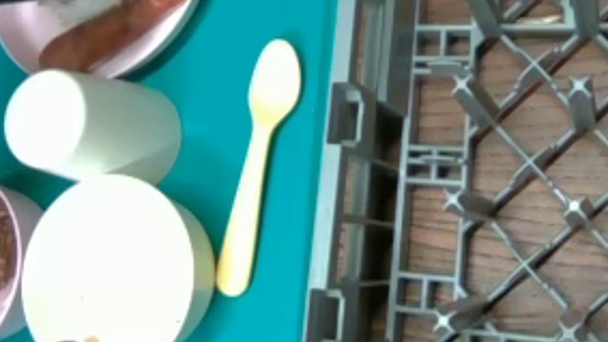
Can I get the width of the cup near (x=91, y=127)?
Best guess: 2.3 inches.

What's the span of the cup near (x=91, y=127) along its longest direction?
I'd guess 3.9 inches.

